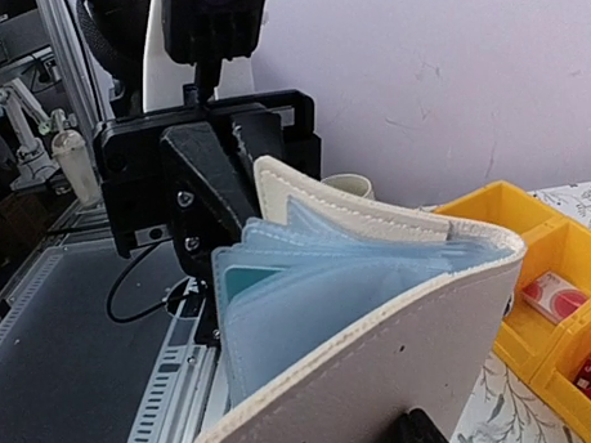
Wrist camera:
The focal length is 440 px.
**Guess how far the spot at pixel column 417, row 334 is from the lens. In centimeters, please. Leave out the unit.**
7.6

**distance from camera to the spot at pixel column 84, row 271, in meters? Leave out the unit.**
0.751

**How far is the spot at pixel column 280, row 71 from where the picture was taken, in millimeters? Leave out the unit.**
652

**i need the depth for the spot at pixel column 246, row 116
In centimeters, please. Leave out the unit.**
16.9

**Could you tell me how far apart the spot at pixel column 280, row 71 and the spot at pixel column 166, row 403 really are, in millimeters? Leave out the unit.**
496

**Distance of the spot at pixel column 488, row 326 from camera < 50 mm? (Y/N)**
N

